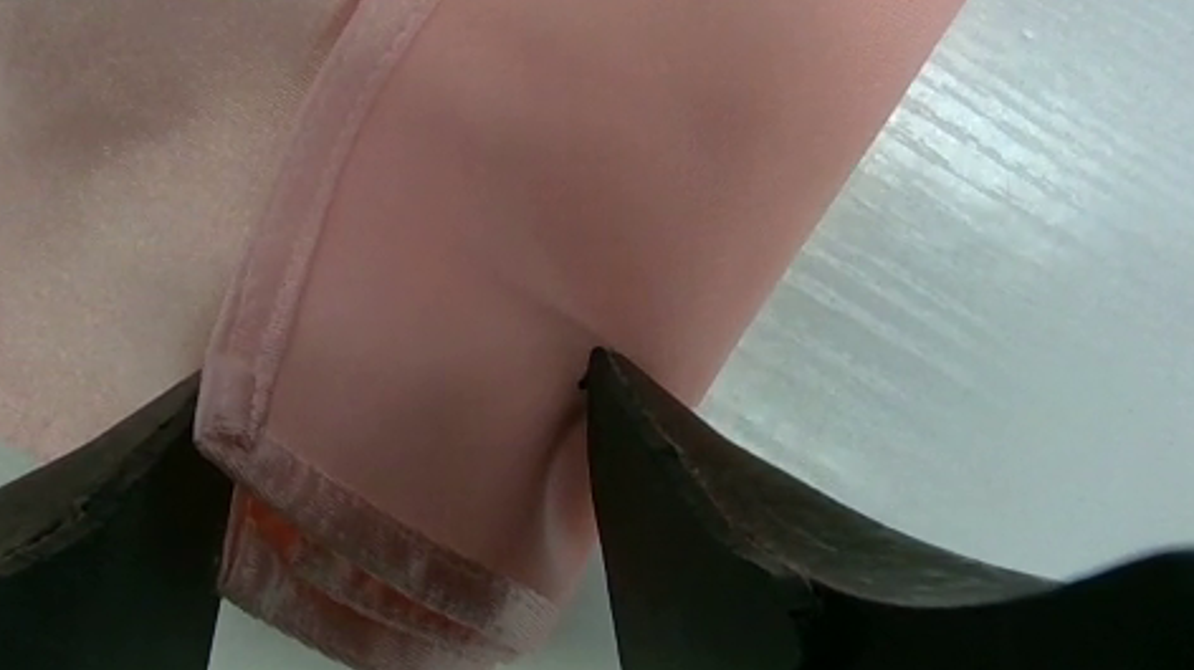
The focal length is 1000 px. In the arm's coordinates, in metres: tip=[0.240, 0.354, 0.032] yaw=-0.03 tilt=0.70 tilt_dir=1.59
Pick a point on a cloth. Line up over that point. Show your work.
Cloth: at (370, 29)
Where the gripper would land: (415, 381)
Error right in the picture ~ -0.006 m
Error up in the picture ~ 0.051 m
Picture right, in the arm's axes = (cos(yaw), sin(yaw)) = (cos(-0.03), sin(-0.03)) = (1.000, -0.030)
Picture up, in the arm's axes = (-sin(yaw), cos(yaw)) = (0.030, 1.000)
Move = error right * picture right + error up * picture up = -0.006 * (1.000, -0.030) + 0.051 * (0.030, 1.000) = (-0.004, 0.051) m
Goal = tip + move = (0.240, 0.354) + (-0.004, 0.051) = (0.236, 0.405) m
Distance to move = sqrt((-0.004)**2 + 0.051**2) = 0.051 m
Lined up before moving (within 0.02 m)? 0.051 >= 0.02, so no
